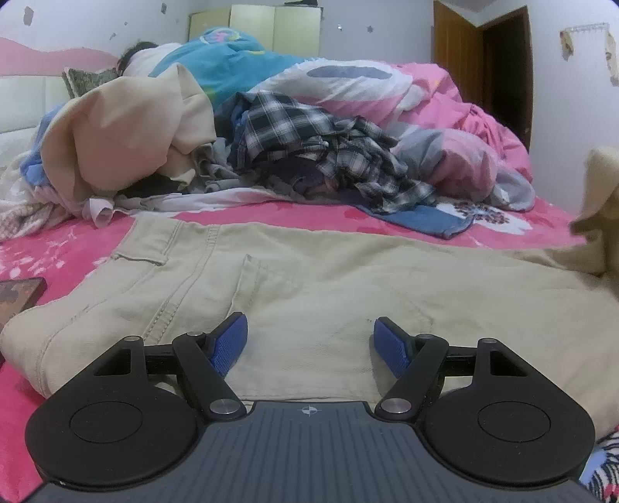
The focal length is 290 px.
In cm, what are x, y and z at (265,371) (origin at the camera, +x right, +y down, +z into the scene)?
(-2.1, 5.3, 12.4)

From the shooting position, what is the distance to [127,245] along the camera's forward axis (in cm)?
19.9

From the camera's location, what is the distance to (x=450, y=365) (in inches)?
3.36

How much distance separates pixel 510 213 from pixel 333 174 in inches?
16.99

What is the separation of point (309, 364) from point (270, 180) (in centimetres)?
45.3

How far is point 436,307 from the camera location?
18.1cm

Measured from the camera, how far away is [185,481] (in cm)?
3.6

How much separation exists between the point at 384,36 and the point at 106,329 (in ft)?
9.514

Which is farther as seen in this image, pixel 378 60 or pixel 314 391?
pixel 378 60

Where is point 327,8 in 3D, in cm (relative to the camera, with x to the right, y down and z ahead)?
(15.2, -223.9, 192.3)

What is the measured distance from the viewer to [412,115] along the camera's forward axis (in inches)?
26.23

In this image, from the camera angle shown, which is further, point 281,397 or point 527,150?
point 527,150

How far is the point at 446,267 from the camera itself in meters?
0.241

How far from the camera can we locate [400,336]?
0.109 metres

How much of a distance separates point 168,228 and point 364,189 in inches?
13.21

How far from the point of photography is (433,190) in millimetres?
531

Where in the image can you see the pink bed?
(58, 248)

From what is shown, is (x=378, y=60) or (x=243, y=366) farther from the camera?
(x=378, y=60)
